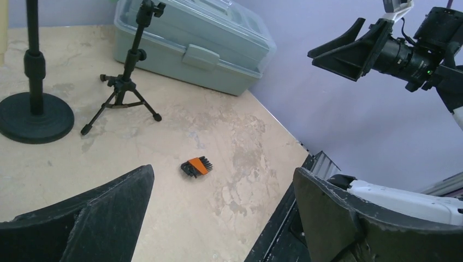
Measured sideways from the fingers, the position of the small tripod at pixel 121,81 is 21 centimeters left.
